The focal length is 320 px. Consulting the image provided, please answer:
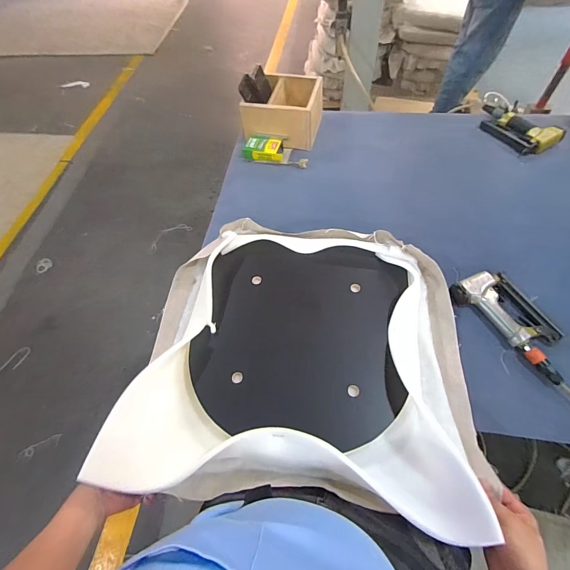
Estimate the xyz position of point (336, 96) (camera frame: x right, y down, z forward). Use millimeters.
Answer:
(355, -1304, 2215)

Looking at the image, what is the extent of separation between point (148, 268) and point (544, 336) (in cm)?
176.8

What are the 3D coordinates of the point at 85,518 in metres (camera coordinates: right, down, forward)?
(-0.288, 0.336, 0.462)

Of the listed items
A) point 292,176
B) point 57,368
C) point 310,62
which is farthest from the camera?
point 310,62

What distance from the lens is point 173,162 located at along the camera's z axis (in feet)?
7.063

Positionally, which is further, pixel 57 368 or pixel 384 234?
pixel 57 368

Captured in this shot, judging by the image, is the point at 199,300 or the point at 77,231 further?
the point at 77,231

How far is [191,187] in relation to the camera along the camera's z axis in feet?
6.696

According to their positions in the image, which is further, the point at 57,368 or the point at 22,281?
the point at 22,281

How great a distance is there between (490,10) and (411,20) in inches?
31.21

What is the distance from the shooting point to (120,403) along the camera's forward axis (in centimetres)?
53.8

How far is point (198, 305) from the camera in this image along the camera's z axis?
2.265ft

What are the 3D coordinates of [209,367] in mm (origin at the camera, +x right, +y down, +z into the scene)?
(-148, 161, 625)

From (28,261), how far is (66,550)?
77.87 inches

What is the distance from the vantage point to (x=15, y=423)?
4.648 feet

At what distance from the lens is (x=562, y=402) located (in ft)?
1.986

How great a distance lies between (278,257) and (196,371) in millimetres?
312

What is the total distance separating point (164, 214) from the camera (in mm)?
1959

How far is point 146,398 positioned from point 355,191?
2.468 feet

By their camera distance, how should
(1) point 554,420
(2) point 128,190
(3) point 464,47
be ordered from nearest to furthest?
1. (1) point 554,420
2. (3) point 464,47
3. (2) point 128,190

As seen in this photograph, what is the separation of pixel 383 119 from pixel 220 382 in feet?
3.449

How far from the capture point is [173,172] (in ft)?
6.904

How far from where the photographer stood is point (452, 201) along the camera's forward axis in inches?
33.66
